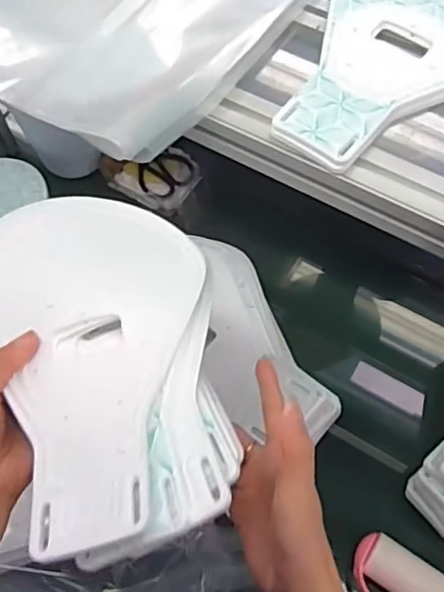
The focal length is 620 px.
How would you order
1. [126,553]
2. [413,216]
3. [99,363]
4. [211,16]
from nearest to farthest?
1. [126,553]
2. [99,363]
3. [413,216]
4. [211,16]

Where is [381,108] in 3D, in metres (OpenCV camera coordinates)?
(0.125, -0.147, 0.492)

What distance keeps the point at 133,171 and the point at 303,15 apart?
1.159ft

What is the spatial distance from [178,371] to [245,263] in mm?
299

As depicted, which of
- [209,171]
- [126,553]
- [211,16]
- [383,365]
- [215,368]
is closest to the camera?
[126,553]

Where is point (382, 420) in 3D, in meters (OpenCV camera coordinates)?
(0.291, 0.226, 1.138)

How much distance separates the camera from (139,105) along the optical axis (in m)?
0.512

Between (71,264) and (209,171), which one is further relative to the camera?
(209,171)

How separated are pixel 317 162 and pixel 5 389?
0.933 feet

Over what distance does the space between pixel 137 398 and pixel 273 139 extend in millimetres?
243

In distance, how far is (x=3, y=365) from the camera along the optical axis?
1.333 feet

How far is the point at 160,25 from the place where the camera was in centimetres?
55.7

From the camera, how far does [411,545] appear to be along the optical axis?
2.232ft

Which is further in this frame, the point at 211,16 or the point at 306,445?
the point at 211,16

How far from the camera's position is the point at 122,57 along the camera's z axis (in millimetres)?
544

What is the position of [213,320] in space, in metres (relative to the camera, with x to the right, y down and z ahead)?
(-0.010, 0.025, 0.634)

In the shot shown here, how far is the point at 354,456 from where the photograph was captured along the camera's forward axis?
27.69 inches

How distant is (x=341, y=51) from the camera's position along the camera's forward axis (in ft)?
1.724

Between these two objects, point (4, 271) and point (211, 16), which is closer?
point (4, 271)

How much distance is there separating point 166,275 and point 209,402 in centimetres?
10.4

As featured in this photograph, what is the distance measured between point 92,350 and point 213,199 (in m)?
0.448

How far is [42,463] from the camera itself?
36.9cm

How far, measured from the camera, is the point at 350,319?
1118mm
